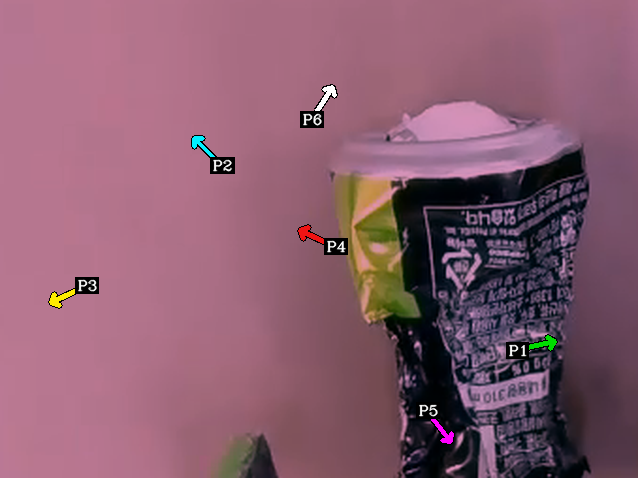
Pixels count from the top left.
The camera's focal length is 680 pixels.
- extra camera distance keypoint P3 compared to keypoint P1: 6 cm
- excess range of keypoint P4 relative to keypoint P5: 4 cm
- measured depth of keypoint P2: 18 cm
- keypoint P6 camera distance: 17 cm
